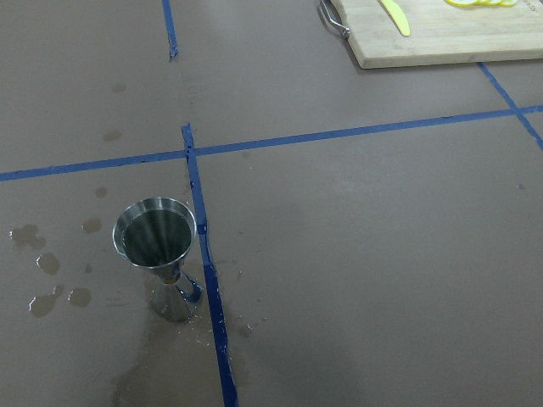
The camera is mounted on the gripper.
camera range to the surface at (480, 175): 16.8 in
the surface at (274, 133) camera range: 17.2 in
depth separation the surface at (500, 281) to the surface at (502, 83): 6.0 in
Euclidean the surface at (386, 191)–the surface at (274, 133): 5.3 in
